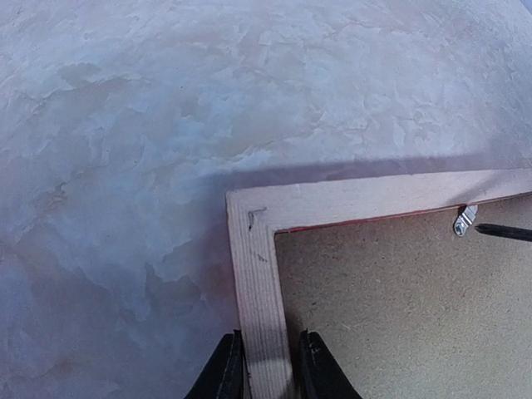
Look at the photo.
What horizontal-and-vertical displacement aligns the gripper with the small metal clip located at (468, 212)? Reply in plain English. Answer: Go 9.8 cm to the right and 2.8 cm up.
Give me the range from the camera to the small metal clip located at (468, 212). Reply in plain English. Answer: 12.1 cm.
